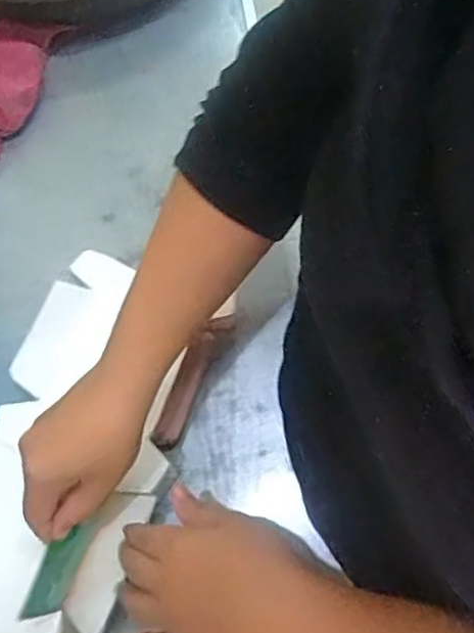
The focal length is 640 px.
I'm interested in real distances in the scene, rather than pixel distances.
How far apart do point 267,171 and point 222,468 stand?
0.26 meters

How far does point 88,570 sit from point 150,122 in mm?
434

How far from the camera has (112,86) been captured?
27.11 inches

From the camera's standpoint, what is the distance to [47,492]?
0.45 m

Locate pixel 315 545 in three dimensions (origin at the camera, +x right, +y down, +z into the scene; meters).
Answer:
(0.062, 0.180, 0.521)

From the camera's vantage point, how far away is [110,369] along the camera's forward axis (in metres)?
0.46

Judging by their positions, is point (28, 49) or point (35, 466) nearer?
point (35, 466)

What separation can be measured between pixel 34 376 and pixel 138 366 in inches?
6.25

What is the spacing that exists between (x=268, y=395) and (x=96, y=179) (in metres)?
0.28

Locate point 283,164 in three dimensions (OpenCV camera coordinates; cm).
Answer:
(3.3, -10.8, 44.4)

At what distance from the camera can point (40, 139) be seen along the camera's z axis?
670mm

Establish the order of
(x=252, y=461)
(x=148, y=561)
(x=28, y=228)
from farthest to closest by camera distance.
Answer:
(x=28, y=228)
(x=252, y=461)
(x=148, y=561)

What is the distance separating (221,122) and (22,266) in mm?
294

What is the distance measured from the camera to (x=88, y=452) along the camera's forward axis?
1.479ft

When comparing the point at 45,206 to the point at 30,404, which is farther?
the point at 45,206

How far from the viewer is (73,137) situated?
2.213 ft

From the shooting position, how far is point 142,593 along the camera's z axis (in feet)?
1.48

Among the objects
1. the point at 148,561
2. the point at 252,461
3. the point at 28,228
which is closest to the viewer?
the point at 148,561

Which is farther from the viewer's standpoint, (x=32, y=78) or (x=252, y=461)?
(x=32, y=78)

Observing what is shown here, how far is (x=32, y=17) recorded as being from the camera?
2.226 feet

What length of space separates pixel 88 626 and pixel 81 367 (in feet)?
0.68

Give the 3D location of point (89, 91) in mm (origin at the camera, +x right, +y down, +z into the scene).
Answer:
(-161, -246, 687)

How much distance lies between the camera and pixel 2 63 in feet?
2.21
